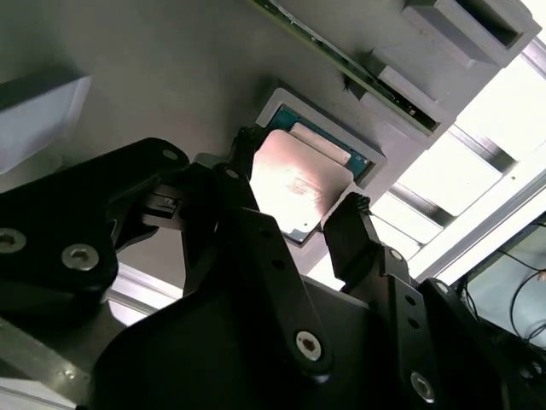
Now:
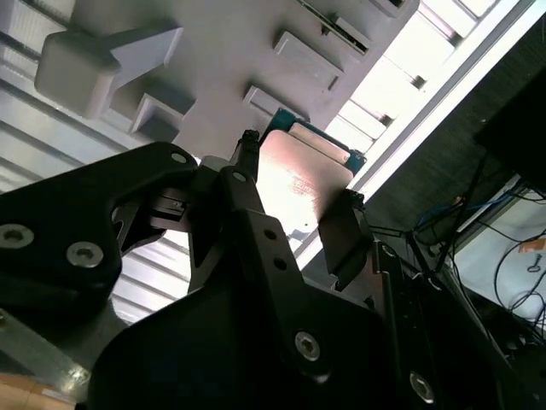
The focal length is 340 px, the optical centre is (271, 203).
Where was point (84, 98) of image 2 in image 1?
out of view
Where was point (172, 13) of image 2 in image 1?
[67, 51]
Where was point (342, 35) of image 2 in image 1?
[389, 98]
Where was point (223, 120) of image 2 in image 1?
hidden
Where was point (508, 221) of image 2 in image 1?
[526, 248]
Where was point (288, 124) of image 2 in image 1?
moved
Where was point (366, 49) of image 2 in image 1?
[432, 124]
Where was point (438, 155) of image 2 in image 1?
hidden
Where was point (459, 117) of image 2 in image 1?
hidden
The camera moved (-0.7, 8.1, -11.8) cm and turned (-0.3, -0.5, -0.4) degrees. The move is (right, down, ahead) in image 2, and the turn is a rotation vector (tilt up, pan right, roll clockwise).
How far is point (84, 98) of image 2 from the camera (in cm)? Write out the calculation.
In image 1: out of view, so can't triangulate
Depth ≈ 15.1 cm
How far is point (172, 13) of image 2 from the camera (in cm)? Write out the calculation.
In image 1: (67, 51)
Lens distortion: small
Without the rotation = (67, 51) rotated by (0.3, 0.5, 0.4) degrees = (72, 48)
Disparity in x = 72 - 172 = -100 px
Pixels from centre = 72 - 271 = -199 px
Depth = (focal length × move right - pixels from centre × move ahead) / disparity = (340 × (-0.7) - (-199) × (-11.8)) / (-100) = (-238 - 2348.2) / (-100) = -2586.2 / (-100) = 25.9 cm
